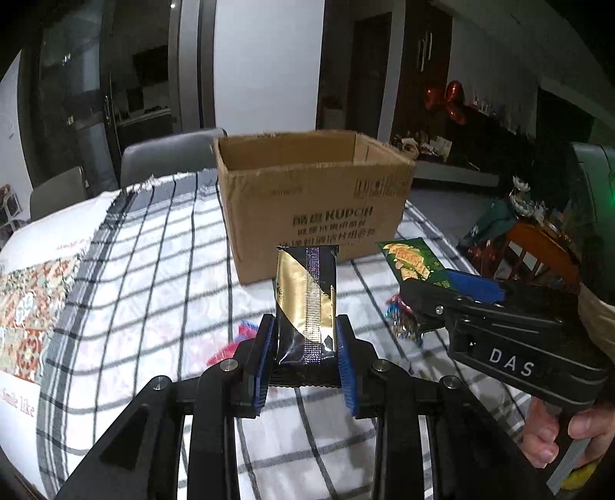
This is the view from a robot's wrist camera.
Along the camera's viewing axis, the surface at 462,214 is 203.5 cm out.
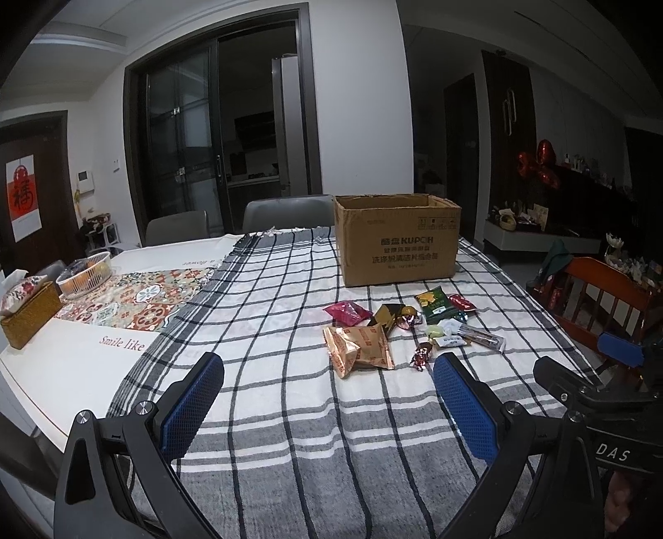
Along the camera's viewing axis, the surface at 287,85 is 137.6 cm out.
